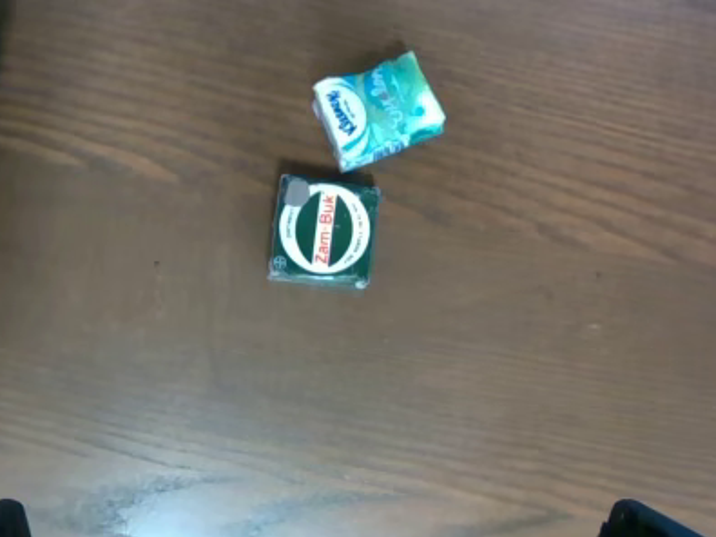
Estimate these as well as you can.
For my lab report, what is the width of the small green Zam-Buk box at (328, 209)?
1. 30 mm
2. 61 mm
2.

